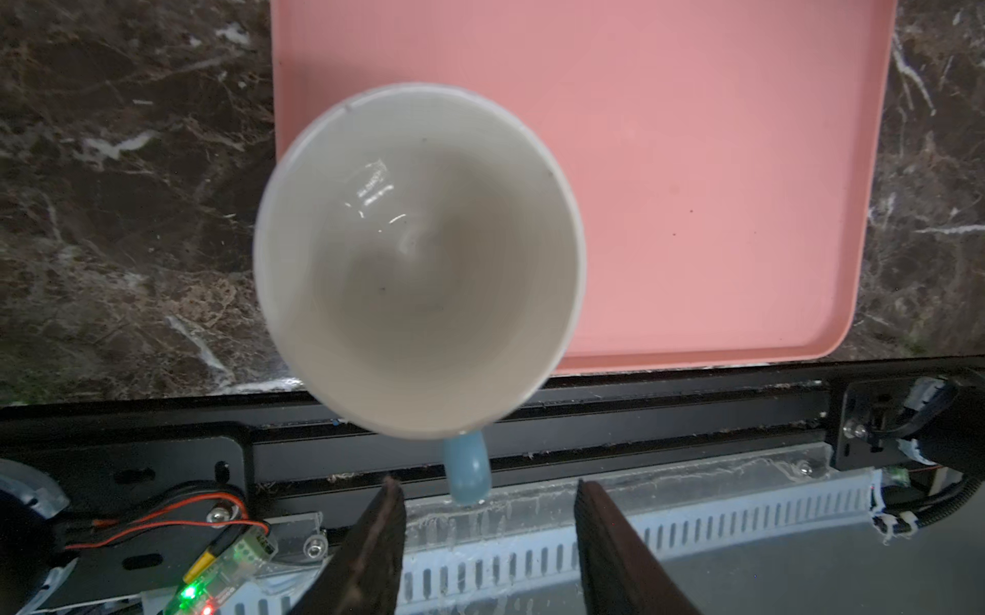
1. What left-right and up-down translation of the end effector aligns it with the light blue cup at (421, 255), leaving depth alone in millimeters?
Lining the jaws up with the light blue cup at (421, 255) requires a translation of 31mm left and 32mm up.
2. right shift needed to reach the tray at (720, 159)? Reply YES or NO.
YES
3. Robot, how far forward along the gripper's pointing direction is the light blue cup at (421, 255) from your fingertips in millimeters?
Only counting the approach direction, the light blue cup at (421, 255) is forward of the fingertip plane by 103mm.
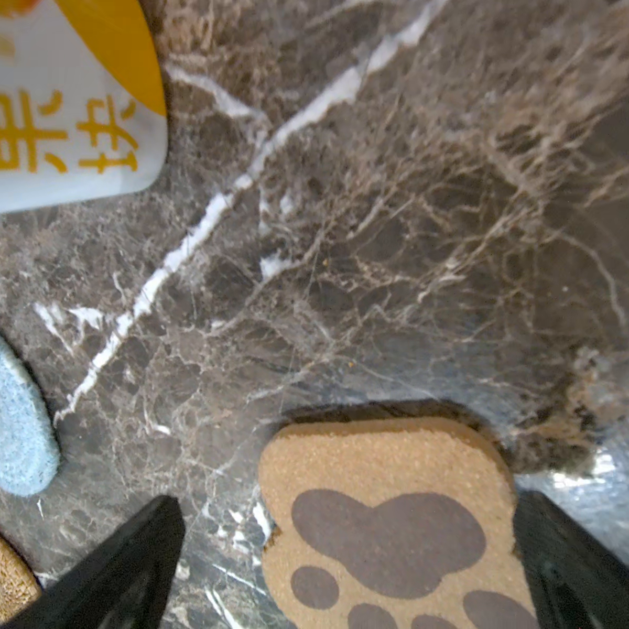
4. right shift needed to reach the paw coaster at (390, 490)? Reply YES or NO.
YES
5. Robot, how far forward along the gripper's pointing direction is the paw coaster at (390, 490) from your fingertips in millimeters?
Only counting the approach direction, the paw coaster at (390, 490) is forward of the fingertip plane by 16mm.
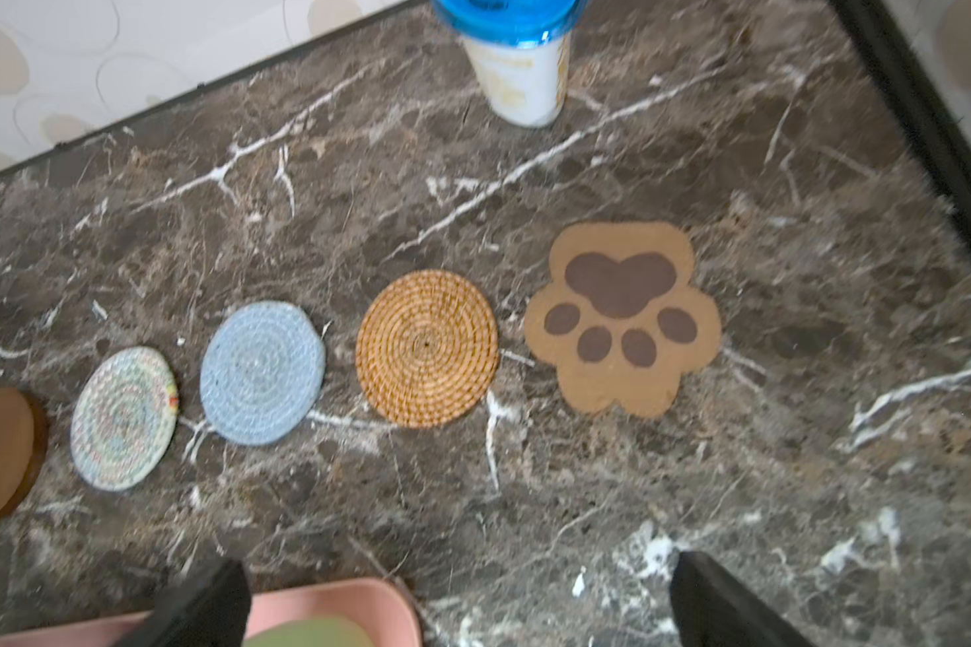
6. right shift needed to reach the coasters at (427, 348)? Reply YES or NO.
NO
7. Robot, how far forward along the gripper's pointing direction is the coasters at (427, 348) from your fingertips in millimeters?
Only counting the approach direction, the coasters at (427, 348) are forward of the fingertip plane by 213mm.
